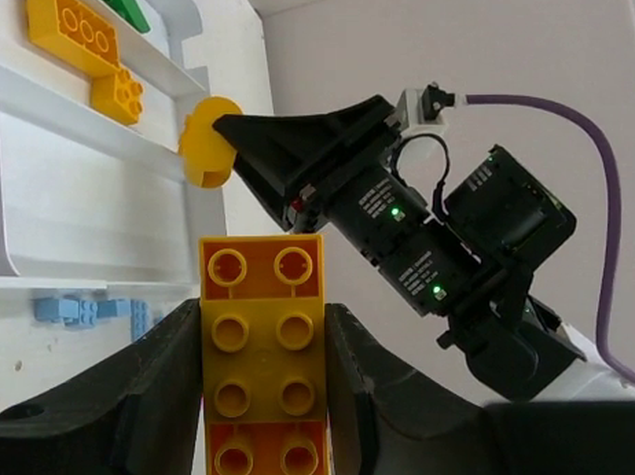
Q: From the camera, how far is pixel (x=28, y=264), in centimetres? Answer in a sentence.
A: Seen from the camera, pixel (x=28, y=264) lies at a depth of 27.9 centimetres.
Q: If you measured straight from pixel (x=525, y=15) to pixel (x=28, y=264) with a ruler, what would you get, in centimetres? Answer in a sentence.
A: As the crow flies, pixel (x=525, y=15) to pixel (x=28, y=264) is 79.7 centimetres.
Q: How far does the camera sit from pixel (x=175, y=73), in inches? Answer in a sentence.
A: The camera is separated from pixel (x=175, y=73) by 17.6 inches.
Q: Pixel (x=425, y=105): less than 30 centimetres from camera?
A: No
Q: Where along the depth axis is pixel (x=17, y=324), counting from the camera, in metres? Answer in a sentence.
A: In this image, the depth of pixel (x=17, y=324) is roughly 0.268 metres.
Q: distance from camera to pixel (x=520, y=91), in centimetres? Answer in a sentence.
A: Pixel (x=520, y=91) has a depth from the camera of 81.5 centimetres.
